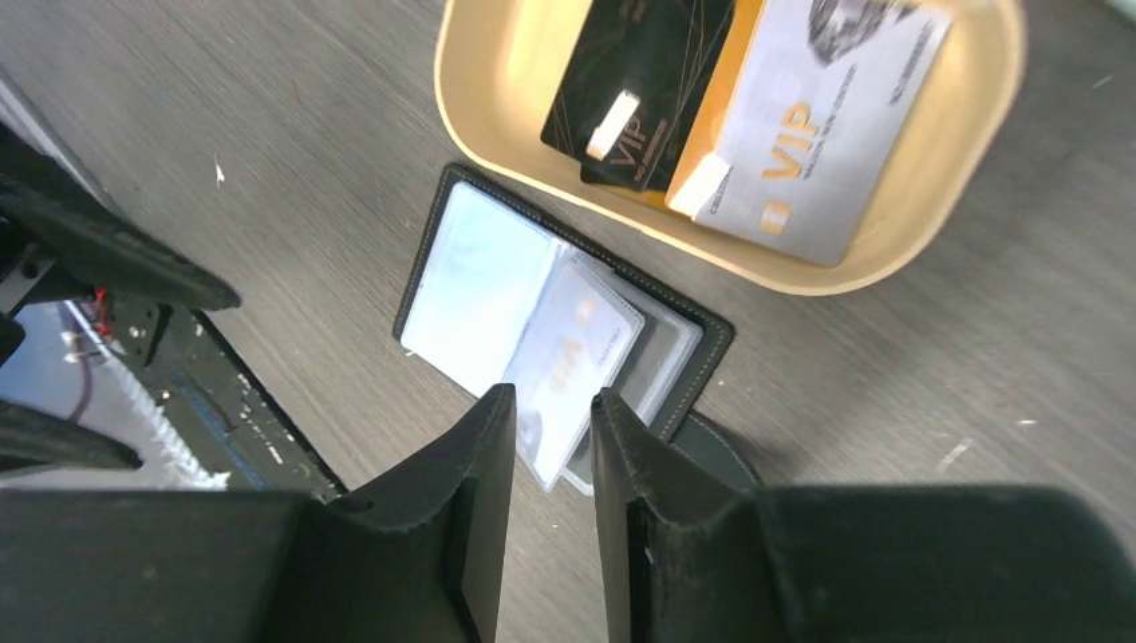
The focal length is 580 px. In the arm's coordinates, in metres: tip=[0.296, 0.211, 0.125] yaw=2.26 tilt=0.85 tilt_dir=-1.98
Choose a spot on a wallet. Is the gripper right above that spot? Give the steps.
Wallet: at (531, 311)
Where the gripper would land: (664, 342)
Offset right in the picture ≈ -0.067 m
Offset up in the picture ≈ 0.008 m
Picture right, in the arm's axes = (cos(yaw), sin(yaw)) = (cos(2.26), sin(2.26)) = (-0.636, 0.772)
Picture up, in the arm's axes = (-sin(yaw), cos(yaw)) = (-0.772, -0.636)
Move = offset right × picture right + offset up × picture up = -0.067 × (-0.636, 0.772) + 0.008 × (-0.772, -0.636) = (0.036, -0.057) m
New position = tip + move = (0.296, 0.211) + (0.036, -0.057) = (0.332, 0.154) m
Length of the move = √(0.036² + (-0.057)²) = 0.067 m
Lined up (within 0.02 m)? 0.067 ≥ 0.02, so no
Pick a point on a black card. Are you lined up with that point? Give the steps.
Black card: at (649, 40)
Where the gripper would land: (664, 342)
Offset right in the picture ≈ -0.008 m
Offset up in the picture ≈ 0.116 m
Picture right, in the arm's axes = (cos(yaw), sin(yaw)) = (cos(2.26), sin(2.26)) = (-0.636, 0.772)
Picture up, in the arm's axes = (-sin(yaw), cos(yaw)) = (-0.772, -0.636)
Move = offset right × picture right + offset up × picture up = -0.008 × (-0.636, 0.772) + 0.116 × (-0.772, -0.636) = (-0.084, -0.080) m
New position = tip + move = (0.296, 0.211) + (-0.084, -0.080) = (0.212, 0.131) m
Length of the move = √((-0.084)² + (-0.080)²) = 0.116 m
Lined up (within 0.02 m)? 0.116 ≥ 0.02, so no
